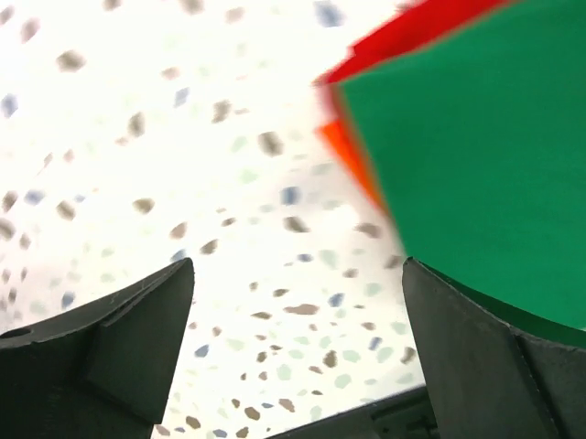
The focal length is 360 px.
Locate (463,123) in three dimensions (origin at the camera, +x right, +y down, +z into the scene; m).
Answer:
(0.093, -0.058, 0.204)

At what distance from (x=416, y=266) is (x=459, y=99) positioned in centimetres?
11.5

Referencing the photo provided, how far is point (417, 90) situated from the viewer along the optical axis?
0.194 metres

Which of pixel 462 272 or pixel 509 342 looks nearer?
pixel 509 342

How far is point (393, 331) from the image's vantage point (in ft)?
1.087

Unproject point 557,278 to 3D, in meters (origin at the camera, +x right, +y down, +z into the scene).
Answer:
(0.169, 0.035, 0.234)

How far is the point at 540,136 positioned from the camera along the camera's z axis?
205mm

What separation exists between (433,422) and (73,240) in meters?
0.386

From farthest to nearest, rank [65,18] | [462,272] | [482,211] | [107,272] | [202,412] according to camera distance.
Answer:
[202,412] > [107,272] > [65,18] > [462,272] > [482,211]

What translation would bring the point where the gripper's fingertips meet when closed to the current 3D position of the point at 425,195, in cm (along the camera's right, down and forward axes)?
(8.0, -3.7, 7.7)

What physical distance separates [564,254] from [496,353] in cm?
19.5

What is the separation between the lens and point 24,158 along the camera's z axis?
1.041 ft

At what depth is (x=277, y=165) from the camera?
29.6 cm

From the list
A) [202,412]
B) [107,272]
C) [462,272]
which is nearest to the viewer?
[462,272]

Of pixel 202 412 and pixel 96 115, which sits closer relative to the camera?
pixel 96 115

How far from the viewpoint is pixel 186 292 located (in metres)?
0.139

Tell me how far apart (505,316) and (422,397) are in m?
0.305

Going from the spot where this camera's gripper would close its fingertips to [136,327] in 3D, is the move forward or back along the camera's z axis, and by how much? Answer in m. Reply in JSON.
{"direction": "back", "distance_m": 0.052}

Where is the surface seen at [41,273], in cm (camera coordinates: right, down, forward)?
(-25.7, 4.7, 35.3)

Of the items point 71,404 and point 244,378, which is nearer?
point 71,404

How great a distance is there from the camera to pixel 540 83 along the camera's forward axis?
7.73 inches

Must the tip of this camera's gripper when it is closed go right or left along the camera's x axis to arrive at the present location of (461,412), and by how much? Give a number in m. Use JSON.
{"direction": "right", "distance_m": 0.045}

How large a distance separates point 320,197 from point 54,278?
277 millimetres

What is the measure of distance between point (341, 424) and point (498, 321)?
34.0 centimetres

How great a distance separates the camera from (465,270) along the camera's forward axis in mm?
247

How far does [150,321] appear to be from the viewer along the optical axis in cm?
10.7

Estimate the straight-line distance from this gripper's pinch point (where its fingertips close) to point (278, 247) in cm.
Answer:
16.9
